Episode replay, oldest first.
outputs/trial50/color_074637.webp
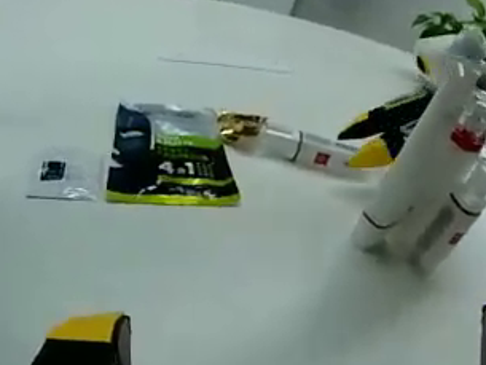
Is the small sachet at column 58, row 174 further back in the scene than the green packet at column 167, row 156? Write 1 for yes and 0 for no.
0
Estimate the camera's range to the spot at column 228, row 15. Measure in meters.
0.884m.
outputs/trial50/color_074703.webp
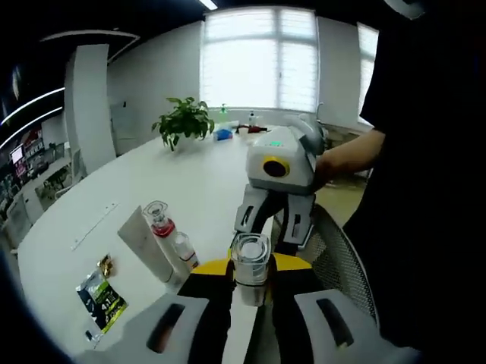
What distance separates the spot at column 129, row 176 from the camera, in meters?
0.685m.
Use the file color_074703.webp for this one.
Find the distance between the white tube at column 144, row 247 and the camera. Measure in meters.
0.193m.
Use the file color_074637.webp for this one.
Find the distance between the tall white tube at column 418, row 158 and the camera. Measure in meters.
0.232m.
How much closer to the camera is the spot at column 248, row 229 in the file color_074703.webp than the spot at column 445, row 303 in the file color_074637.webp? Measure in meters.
0.086m.
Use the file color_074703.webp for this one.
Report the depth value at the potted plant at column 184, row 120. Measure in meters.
0.838m.
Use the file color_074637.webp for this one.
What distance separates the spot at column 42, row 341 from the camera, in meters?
0.162m.
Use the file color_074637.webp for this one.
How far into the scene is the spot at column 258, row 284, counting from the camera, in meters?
0.241m.
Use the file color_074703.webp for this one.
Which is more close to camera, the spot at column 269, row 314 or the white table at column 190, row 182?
The spot at column 269, row 314.
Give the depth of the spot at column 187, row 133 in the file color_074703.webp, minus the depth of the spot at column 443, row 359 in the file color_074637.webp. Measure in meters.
0.664m.
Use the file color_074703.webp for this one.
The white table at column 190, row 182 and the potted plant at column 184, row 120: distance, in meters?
0.433m.
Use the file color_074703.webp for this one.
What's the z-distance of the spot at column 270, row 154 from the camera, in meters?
0.145m.
